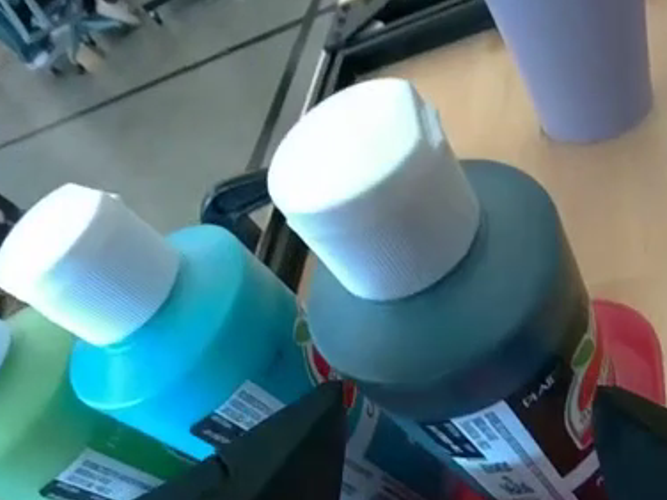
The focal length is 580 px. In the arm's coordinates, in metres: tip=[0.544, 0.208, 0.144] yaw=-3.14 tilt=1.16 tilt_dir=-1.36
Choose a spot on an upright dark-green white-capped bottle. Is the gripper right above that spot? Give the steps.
Upright dark-green white-capped bottle: at (456, 328)
Spot straight below the gripper: (471, 406)
Offset right in the picture ≈ 0.008 m (measured parallel to the ground, though from here the point appears left of the landing spot)
Offset up in the picture ≈ -0.002 m
Picture right, in the arm's axes = (cos(yaw), sin(yaw)) = (cos(-3.14), sin(-3.14)) = (-1.000, -0.002)
Picture up, in the arm's axes = (-sin(yaw), cos(yaw)) = (0.002, -1.000)
Move = offset right × picture right + offset up × picture up = 0.008 × (-1.000, -0.002) + (-0.002) × (0.002, -1.000) = (-0.008, 0.002) m
Target = tip + move = (0.544, 0.208) + (-0.008, 0.002) = (0.536, 0.210) m
Distance to move = √((-0.008)² + 0.002²) = 0.008 m
Lined up (within 0.02 m)? 0.008 < 0.02, so yes
